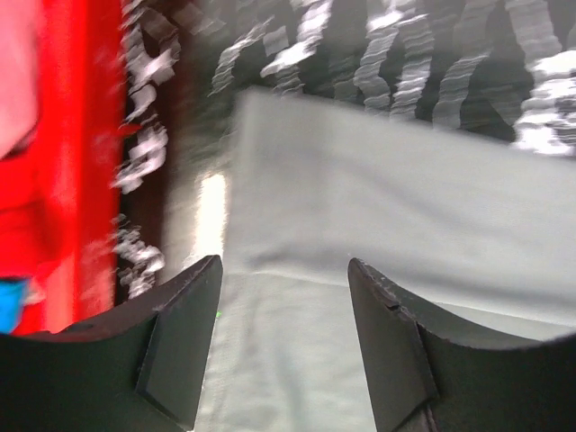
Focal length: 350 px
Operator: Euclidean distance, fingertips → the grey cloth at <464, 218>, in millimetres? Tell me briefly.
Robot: 147 millimetres away.
